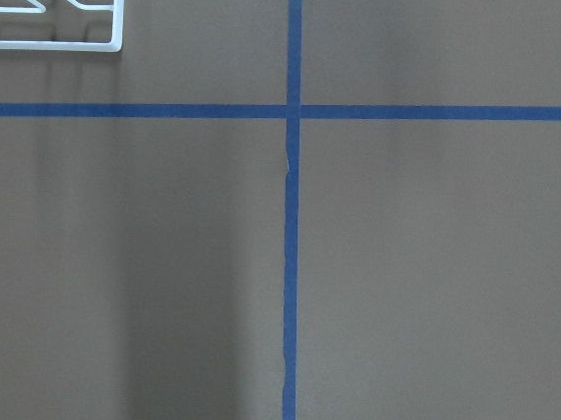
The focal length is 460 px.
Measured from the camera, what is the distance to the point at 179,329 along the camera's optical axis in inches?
13.54

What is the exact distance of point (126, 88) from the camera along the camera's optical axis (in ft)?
1.120

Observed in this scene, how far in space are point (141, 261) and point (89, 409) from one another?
118 millimetres

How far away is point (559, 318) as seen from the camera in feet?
1.080

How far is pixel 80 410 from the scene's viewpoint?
349mm

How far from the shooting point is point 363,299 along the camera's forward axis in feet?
1.104

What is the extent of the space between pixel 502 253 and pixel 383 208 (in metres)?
0.092

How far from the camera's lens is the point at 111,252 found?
0.345 meters

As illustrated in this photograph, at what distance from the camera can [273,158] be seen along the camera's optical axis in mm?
338

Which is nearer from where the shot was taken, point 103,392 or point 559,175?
point 559,175

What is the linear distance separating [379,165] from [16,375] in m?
0.311

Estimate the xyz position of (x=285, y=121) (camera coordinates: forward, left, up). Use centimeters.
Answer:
(33.7, -0.3, 6.4)

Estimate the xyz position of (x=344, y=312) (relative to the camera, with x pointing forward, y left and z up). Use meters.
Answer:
(0.337, -0.047, -0.075)

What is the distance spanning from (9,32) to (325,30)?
22.9 cm

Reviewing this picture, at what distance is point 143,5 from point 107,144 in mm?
104

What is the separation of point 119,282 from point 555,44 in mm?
360

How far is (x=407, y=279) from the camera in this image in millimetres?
334

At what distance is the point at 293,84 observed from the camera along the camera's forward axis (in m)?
0.335

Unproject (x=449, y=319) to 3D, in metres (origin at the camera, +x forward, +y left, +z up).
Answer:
(0.333, -0.123, -0.080)
